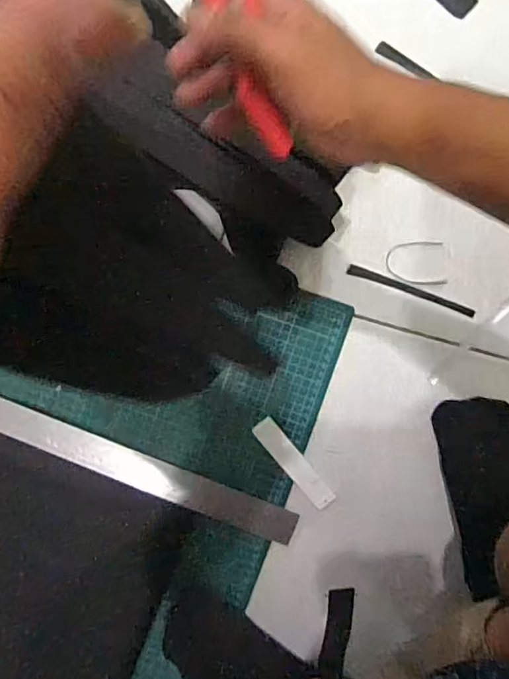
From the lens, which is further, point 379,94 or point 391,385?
point 391,385

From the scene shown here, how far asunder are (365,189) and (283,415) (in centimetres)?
25.6

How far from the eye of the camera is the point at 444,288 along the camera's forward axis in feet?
1.850

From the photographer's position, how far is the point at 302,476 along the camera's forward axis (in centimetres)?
57.8

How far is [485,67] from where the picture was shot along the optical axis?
0.535 meters

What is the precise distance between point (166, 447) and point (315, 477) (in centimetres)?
17.2

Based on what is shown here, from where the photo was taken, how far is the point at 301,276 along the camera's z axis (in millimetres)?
560

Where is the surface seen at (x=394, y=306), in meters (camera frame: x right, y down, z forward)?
(0.151, -0.035, 0.568)

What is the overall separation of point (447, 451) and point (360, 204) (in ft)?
0.916

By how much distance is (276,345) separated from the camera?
574mm

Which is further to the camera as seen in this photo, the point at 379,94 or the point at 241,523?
the point at 241,523

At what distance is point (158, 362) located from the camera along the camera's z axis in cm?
58.9

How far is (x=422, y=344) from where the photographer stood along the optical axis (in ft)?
1.856

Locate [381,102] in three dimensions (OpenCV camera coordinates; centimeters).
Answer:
(6.7, -12.5, 27.9)

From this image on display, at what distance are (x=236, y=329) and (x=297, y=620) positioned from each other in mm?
330

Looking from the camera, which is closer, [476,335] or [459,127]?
[459,127]

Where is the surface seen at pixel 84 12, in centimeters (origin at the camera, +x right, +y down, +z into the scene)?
(-3.2, -6.2, 10.0)

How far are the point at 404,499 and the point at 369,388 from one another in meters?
0.128

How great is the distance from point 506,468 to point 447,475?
5.9 centimetres

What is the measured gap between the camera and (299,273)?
1.832 feet

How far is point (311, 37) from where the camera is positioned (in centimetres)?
27.4
